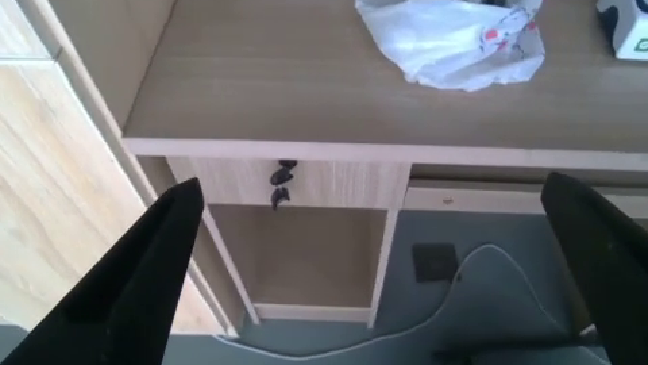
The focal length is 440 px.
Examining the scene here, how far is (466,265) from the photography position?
1.173 metres

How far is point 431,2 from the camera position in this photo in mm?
469

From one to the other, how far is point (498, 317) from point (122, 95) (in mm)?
988

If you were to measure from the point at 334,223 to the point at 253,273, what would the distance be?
255 millimetres

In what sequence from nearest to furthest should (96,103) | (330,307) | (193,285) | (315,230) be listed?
(96,103)
(193,285)
(330,307)
(315,230)

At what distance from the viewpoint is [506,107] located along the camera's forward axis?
20.11 inches

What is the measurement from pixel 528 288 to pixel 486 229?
196 mm

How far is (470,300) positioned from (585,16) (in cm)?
73.0

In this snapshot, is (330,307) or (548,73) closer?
(548,73)

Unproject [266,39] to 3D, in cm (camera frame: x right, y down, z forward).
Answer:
(-7.3, -18.4, 58.8)

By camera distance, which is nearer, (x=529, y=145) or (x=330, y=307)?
(x=529, y=145)

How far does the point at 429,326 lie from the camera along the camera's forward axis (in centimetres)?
107.5

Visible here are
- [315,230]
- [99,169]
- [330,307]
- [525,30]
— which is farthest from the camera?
[315,230]

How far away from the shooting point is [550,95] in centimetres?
52.3

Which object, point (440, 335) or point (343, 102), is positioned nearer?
point (343, 102)

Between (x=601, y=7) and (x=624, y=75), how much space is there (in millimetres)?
116

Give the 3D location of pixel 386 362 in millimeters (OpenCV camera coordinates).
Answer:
(152, 431, 1027)

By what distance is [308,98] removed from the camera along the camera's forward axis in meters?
0.522

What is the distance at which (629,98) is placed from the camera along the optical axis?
520 mm

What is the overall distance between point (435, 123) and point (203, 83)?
0.277 metres

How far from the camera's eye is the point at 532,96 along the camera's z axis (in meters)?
0.521

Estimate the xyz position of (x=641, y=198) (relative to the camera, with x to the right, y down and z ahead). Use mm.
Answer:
(409, 20, 557)

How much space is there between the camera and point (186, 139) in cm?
48.4
